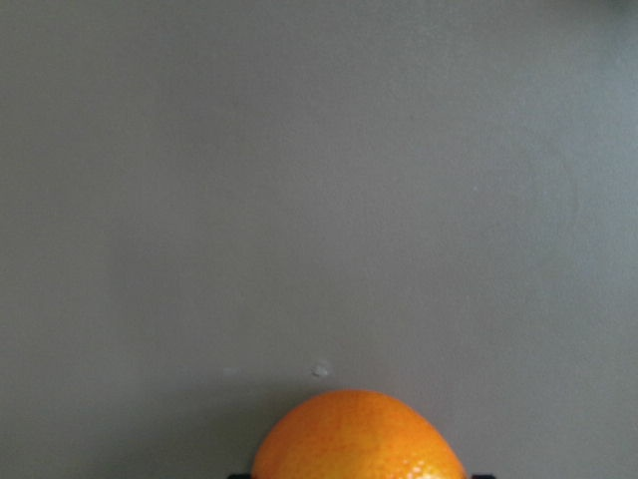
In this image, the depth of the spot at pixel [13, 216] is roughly 174 mm.
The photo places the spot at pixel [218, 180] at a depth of 175 mm.
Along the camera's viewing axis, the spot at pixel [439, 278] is 178 mm out.
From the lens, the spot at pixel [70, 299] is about 176 mm away.
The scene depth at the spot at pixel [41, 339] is 176 mm.
